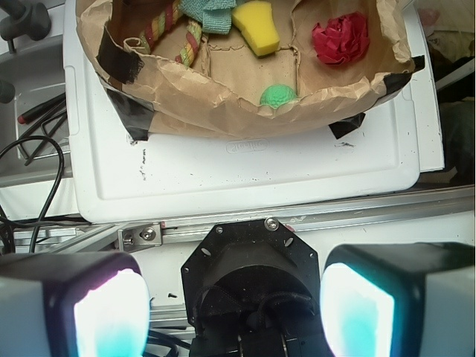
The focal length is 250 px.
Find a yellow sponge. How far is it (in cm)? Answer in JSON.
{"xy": [251, 16], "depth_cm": 26.0}
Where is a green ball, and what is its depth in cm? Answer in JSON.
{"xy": [277, 94], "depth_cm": 25.5}
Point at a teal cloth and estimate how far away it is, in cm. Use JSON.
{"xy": [212, 13], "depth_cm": 25.9}
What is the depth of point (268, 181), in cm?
29.1
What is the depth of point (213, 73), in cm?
29.1
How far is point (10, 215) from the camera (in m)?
0.310
